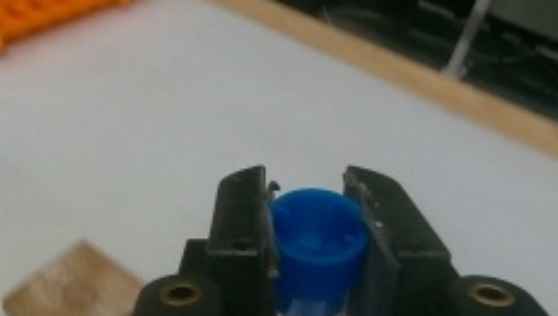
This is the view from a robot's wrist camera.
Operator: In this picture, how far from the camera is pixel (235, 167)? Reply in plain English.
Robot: Judging by eye, pixel (235, 167) is 36.0 cm from the camera.
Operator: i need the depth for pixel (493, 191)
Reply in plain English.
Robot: From the lens, pixel (493, 191) is about 38.8 cm away.
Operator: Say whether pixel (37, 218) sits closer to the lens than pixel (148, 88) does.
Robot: Yes.
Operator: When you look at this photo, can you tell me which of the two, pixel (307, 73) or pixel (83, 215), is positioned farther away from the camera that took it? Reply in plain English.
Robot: Ranking pixel (307, 73) and pixel (83, 215) by depth, the farther comes out as pixel (307, 73).
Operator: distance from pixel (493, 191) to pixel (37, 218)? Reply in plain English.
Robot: A straight line from pixel (493, 191) to pixel (37, 218) would be 31.0 cm long.
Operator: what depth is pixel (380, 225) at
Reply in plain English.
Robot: The camera sees pixel (380, 225) at a depth of 8.2 cm.
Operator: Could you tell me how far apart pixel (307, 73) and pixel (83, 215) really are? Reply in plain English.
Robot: Pixel (83, 215) lies at a distance from pixel (307, 73) of about 24.4 cm.
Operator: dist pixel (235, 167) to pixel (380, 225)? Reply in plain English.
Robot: The Euclidean distance from pixel (235, 167) to pixel (380, 225) measures 28.2 cm.
